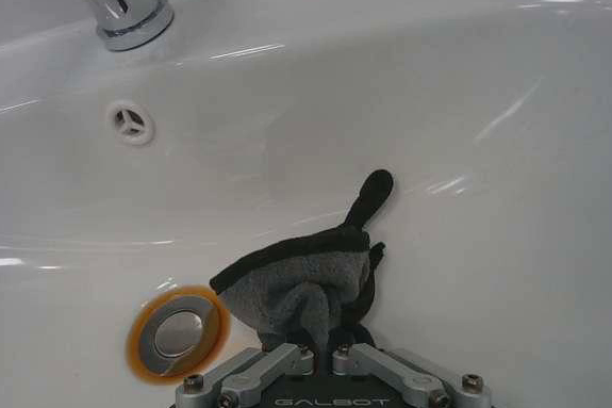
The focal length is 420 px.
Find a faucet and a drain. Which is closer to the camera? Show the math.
Faucet: pixel (127, 11), depth ≈ 24.6 cm
Drain: pixel (176, 330), depth ≈ 27.8 cm
Comparison: 24.6 < 27.8
Closer to the camera: faucet
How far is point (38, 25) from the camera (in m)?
0.31
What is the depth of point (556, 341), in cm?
20.4
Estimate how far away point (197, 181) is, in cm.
27.4
